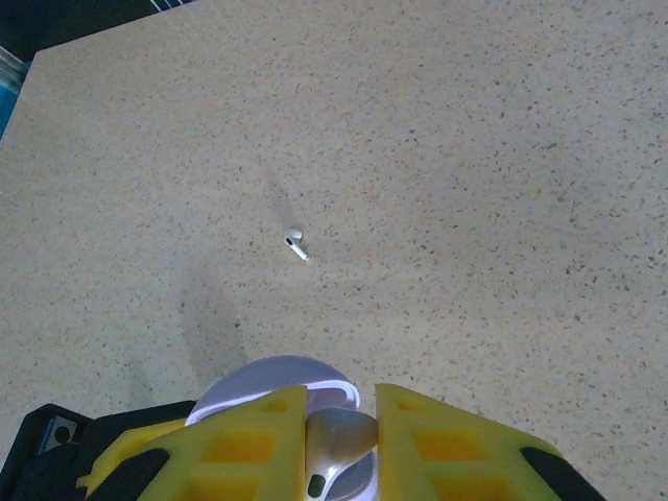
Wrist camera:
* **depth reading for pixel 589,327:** 25.5 centimeters
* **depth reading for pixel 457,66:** 35.4 centimeters
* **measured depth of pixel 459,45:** 36.0 centimeters
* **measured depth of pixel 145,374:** 36.4 centimeters
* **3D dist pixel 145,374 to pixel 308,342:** 16.1 centimeters
